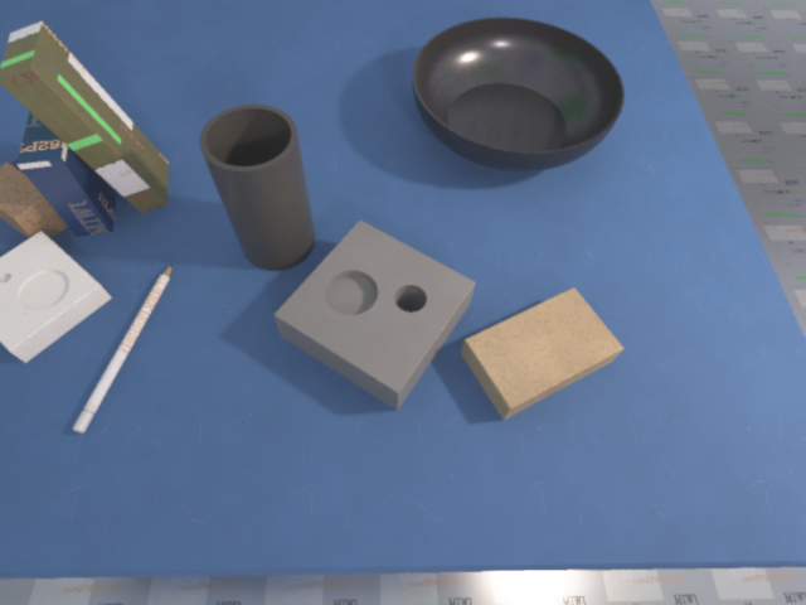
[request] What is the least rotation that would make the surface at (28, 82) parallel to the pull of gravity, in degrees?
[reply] 0 degrees
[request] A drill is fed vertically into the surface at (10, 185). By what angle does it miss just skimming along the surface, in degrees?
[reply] 90 degrees
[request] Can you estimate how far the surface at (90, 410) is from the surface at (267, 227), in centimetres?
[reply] 17.9 centimeters
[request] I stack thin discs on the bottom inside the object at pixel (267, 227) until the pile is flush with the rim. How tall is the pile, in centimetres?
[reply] 10.8 centimeters
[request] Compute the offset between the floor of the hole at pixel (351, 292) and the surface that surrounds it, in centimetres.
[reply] 0.9 centimeters
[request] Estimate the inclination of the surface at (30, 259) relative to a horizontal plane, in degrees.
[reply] 0 degrees
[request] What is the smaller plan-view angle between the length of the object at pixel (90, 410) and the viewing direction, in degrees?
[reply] 10 degrees
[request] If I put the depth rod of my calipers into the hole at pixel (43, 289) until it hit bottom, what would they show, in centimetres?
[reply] 0.3 centimeters
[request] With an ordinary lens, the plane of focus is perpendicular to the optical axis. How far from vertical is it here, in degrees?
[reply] 59 degrees
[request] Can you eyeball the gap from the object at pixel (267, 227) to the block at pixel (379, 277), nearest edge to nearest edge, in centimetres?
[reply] 3.0 centimeters
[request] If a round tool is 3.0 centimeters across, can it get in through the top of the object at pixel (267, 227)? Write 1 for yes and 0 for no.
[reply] 1
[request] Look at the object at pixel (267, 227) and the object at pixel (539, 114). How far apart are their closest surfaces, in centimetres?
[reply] 13.0 centimeters
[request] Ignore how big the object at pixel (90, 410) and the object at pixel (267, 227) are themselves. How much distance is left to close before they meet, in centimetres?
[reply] 5.7 centimeters
